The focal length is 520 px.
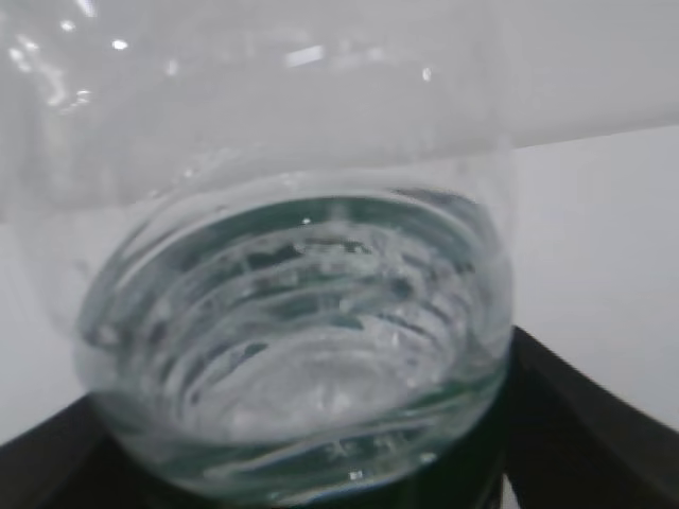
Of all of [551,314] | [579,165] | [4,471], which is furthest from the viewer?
[579,165]

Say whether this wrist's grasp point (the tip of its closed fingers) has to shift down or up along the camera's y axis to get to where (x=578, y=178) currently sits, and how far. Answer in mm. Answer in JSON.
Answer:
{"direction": "up", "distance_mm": 55}

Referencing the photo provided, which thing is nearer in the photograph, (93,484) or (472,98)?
(93,484)

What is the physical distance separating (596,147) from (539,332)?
16.5 centimetres

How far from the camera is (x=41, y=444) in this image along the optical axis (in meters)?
0.07

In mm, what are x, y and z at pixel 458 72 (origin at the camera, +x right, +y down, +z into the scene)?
(71, -99, 317)

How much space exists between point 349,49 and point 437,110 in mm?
68

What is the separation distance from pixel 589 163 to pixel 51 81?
0.999ft

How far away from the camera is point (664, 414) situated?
0.473 feet

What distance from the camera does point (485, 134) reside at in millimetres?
340

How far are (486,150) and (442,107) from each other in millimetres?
38

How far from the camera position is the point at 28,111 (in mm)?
307

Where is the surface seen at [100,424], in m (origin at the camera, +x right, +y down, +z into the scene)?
(-0.036, 0.029, 0.079)

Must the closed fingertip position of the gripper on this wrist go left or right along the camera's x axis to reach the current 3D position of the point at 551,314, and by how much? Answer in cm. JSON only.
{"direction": "right", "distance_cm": 7.5}

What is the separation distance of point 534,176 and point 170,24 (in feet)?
0.71

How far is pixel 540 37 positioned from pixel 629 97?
0.248 feet

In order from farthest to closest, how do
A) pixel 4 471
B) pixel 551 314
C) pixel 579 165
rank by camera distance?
pixel 579 165
pixel 551 314
pixel 4 471

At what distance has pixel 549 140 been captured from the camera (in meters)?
0.34

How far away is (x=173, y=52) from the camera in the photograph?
0.30m

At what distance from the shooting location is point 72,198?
0.33 m

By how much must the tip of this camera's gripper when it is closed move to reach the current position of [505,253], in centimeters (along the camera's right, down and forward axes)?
(7.1, -1.8, 10.1)

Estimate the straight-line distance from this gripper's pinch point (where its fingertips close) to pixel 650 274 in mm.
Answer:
139

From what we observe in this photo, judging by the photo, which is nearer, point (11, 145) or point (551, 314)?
point (551, 314)

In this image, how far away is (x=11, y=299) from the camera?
242 millimetres

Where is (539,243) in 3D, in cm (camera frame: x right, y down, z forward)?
(8.5, 0.3, 22.4)

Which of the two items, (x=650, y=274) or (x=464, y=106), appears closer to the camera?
(x=650, y=274)

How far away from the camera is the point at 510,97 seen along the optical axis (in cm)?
32.7
